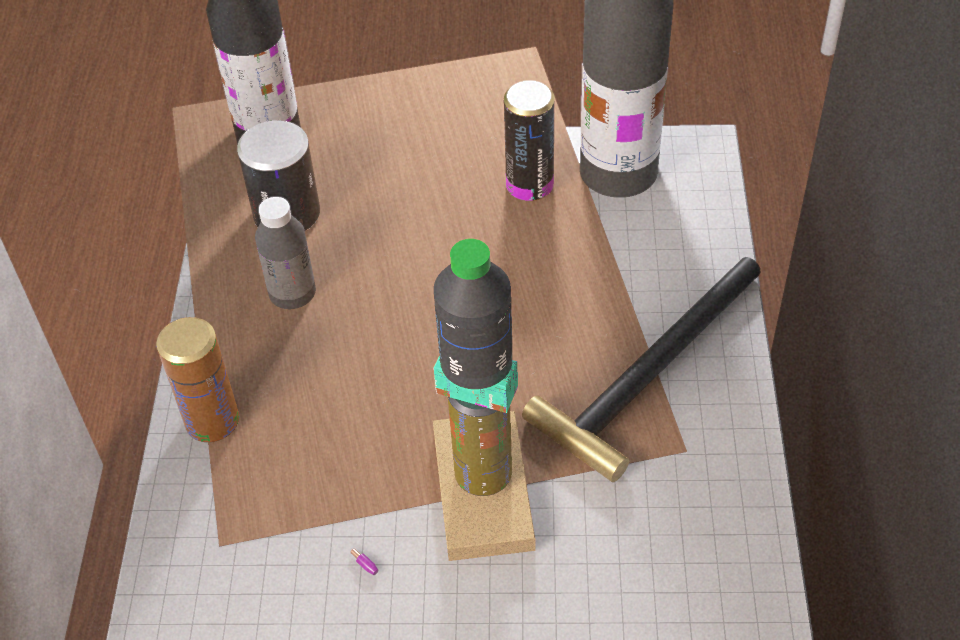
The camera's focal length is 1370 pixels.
Which of these is closer to the viewer: the bottle at column 473, row 317 or the plug at column 365, row 562? Reply in plain English. Answer: Of the two, the bottle at column 473, row 317 and the plug at column 365, row 562, the one nearest the camera is the bottle.
Depth-wise, the can at column 480, row 447 or the surface at column 248, row 61: which comes first? Reply in plain English. Answer: The nearer to the camera, of the can at column 480, row 447 and the surface at column 248, row 61, is the can at column 480, row 447.
What is the Euclidean distance between the surface at column 592, row 70 and the bottle at column 473, row 317, in meters? Reply in plain English. Answer: A string stretched from the surface at column 592, row 70 to the bottle at column 473, row 317 would measure 0.45 m.
Is the hammer at column 635, row 379 less than 3 m out from the lens? Answer: yes
Identify whichever of the surface at column 80, row 398 and the surface at column 592, row 70 lies farther from the camera. Reply in plain English. Answer: Of the pair the surface at column 80, row 398 and the surface at column 592, row 70, the one farther out is the surface at column 80, row 398.
Compute the norm of the vector from the plug at column 365, row 562 to the surface at column 220, row 426. Answer in meters. Reply in plain English. Answer: The direct distance between the plug at column 365, row 562 and the surface at column 220, row 426 works out to 0.20 m.
When you look at this picture and think about how far things are from the camera, which would you say is nearer, the surface at column 577, row 131 or the surface at column 220, row 426? Reply in plain English. Answer: Between the surface at column 577, row 131 and the surface at column 220, row 426, the one more in the foreground is the surface at column 220, row 426.
